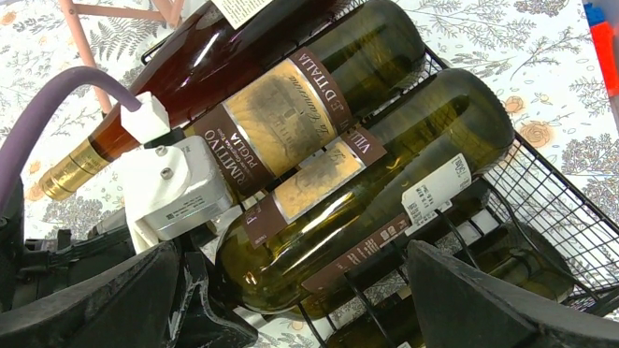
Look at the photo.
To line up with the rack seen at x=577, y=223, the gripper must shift right.
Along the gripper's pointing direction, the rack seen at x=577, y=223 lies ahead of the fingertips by 13.9 centimetres.
